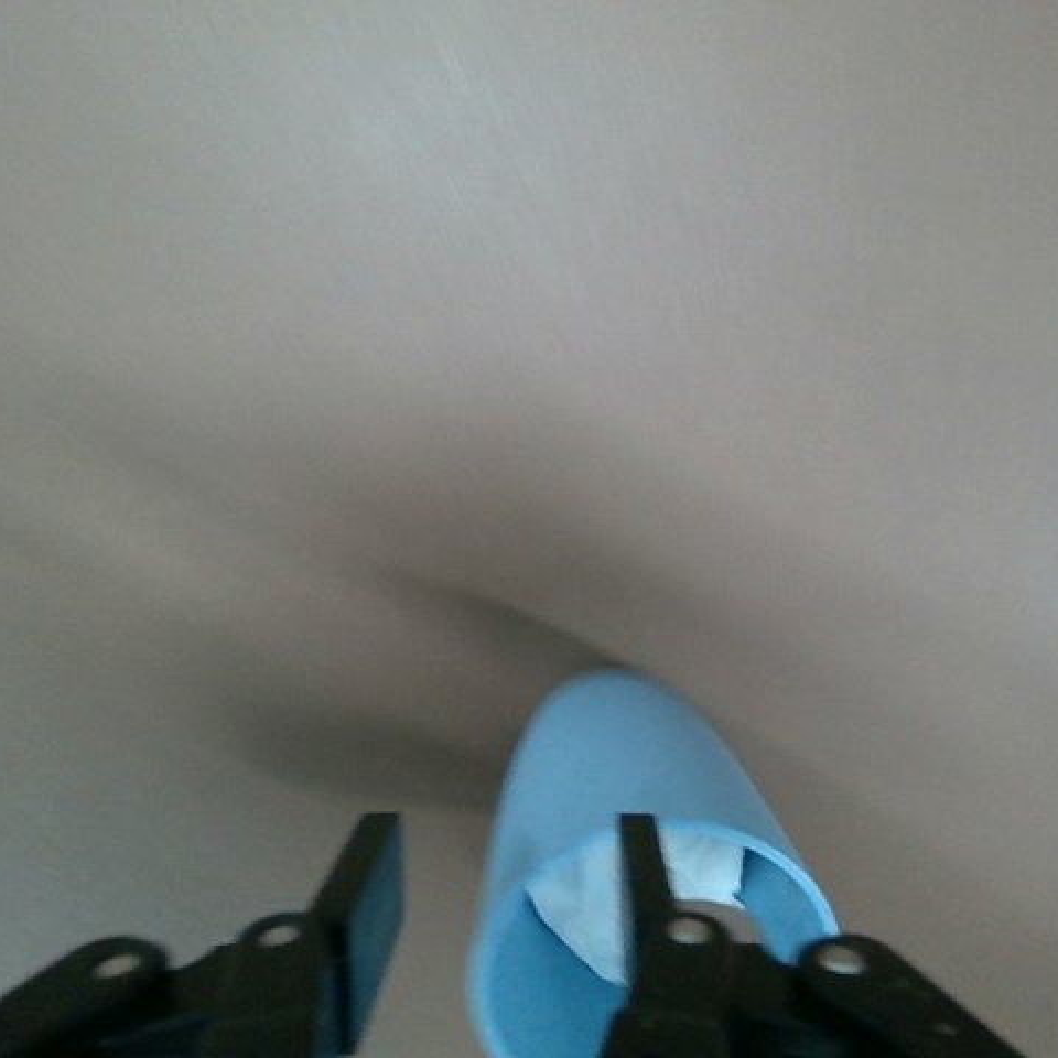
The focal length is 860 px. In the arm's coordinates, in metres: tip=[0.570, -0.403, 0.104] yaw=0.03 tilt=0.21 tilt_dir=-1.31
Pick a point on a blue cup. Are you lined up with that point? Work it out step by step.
Blue cup: at (613, 748)
Spot straight below the gripper: (509, 635)
Offset right in the picture ≈ 0.027 m
Offset up in the picture ≈ -0.005 m
Picture right, in the arm's axes = (cos(yaw), sin(yaw)) = (cos(0.03), sin(0.03)) = (1.000, 0.030)
Picture up, in the arm's axes = (-sin(yaw), cos(yaw)) = (-0.030, 1.000)
Move = offset right * picture right + offset up * picture up = 0.027 * (1.000, 0.030) + (-0.005) * (-0.030, 1.000) = (0.027, -0.004) m
Target = tip + move = (0.570, -0.403) + (0.027, -0.004) = (0.597, -0.407) m
Distance to move = sqrt(0.027^2 + (-0.004)^2) = 0.027 m
Lined up (within 0.02 m)? 0.027 >= 0.02, so no
